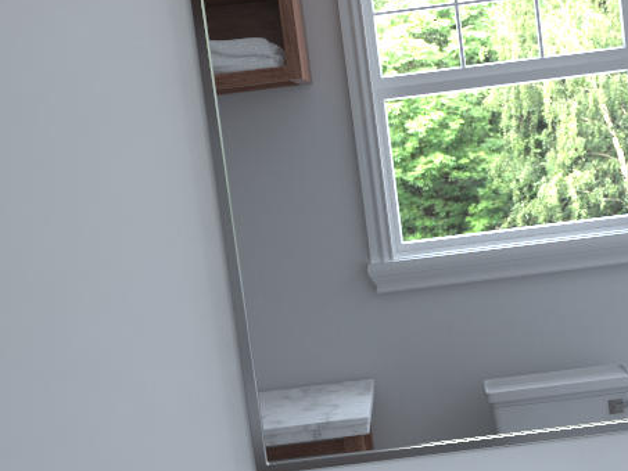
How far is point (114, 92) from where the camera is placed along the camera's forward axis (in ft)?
5.23

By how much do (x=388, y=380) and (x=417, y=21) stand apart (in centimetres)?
46

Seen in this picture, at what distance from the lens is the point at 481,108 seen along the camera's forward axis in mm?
1535

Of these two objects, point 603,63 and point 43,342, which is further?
point 43,342

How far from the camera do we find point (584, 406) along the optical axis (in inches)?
61.2

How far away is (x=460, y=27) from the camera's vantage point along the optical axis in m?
1.53

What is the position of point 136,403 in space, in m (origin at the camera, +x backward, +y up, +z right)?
(-1.63, -0.22, -0.23)

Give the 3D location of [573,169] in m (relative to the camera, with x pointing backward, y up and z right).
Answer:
(-1.53, 0.08, 0.33)

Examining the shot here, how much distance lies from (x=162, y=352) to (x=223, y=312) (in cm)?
10

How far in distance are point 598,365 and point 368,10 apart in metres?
0.54

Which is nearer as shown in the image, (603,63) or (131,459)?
(603,63)

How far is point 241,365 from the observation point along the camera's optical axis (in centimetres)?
158

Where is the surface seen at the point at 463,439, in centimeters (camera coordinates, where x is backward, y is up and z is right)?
(-157, -26, 19)

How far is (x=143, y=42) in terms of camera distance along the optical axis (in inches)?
62.5

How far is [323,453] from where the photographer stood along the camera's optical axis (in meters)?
1.59

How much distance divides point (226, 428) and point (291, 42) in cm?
51

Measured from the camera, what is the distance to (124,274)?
63.5 inches

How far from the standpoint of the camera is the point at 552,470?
5.22ft

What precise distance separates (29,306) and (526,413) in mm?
657

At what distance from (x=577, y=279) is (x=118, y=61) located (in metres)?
0.65
